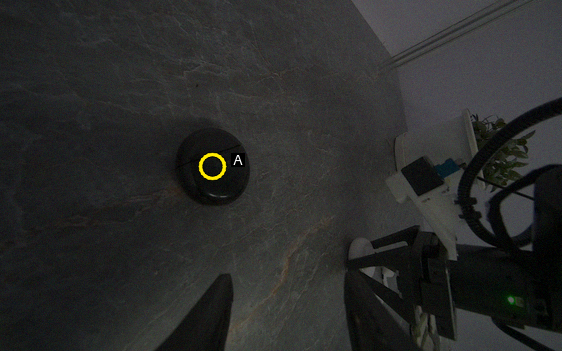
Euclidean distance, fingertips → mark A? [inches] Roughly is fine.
3 inches
